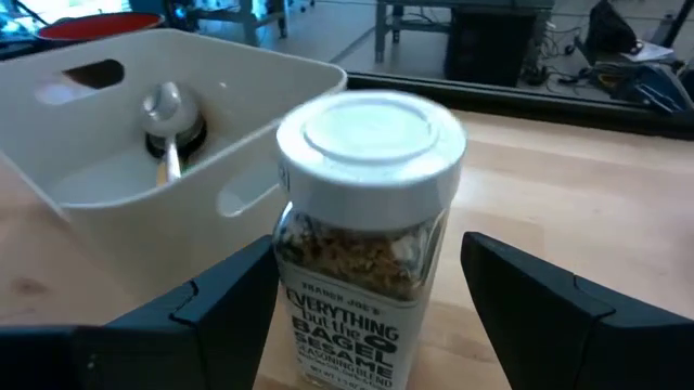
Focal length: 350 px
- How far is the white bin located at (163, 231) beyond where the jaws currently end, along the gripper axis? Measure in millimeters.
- That'd be 13 mm.
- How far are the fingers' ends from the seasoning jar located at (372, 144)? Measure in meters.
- 0.045 m.
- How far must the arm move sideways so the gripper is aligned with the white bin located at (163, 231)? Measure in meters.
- Close to 0.073 m to the left.
